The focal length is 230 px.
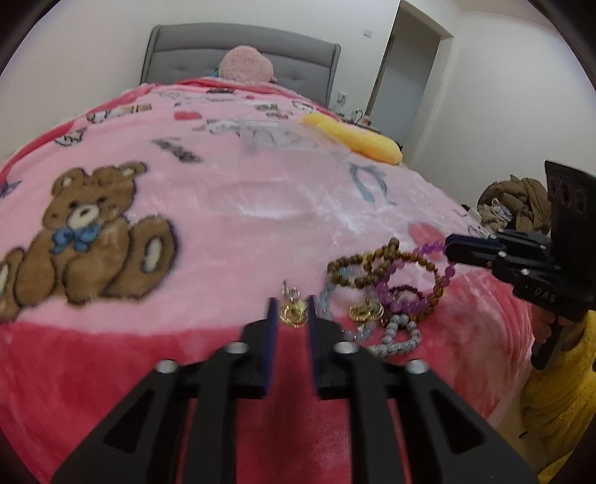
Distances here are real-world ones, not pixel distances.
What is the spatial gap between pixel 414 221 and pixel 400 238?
0.241ft

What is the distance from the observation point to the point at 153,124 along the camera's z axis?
0.380m

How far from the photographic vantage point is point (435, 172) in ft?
6.875

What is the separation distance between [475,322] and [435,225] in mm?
180

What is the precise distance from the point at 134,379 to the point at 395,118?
406.9 cm

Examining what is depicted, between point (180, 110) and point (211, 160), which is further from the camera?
point (180, 110)

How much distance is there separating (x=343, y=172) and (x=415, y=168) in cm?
261.0

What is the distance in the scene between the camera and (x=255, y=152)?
34.2 cm

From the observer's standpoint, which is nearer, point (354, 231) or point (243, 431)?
point (243, 431)

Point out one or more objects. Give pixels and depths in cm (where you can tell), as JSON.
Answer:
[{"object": "doorway", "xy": [406, 71], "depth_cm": 249.7}, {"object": "purple bracelet", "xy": [428, 248]}]

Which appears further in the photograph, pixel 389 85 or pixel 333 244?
pixel 389 85

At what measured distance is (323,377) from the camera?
0.069 metres

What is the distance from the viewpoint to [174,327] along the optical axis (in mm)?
113

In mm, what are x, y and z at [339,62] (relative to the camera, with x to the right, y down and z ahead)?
(378, -1620, 1456)

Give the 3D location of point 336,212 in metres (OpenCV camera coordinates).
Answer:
(0.048, -0.043, 0.259)

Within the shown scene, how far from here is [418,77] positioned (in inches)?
99.13

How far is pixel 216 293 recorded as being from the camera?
0.139 meters

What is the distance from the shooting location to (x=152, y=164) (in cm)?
24.4
